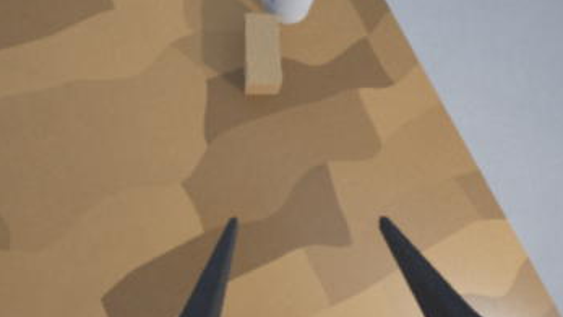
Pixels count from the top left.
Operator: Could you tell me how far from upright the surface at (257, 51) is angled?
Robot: approx. 90 deg
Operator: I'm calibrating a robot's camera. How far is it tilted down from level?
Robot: approx. 78 deg
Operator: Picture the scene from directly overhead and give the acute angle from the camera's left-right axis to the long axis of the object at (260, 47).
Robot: approx. 87 deg
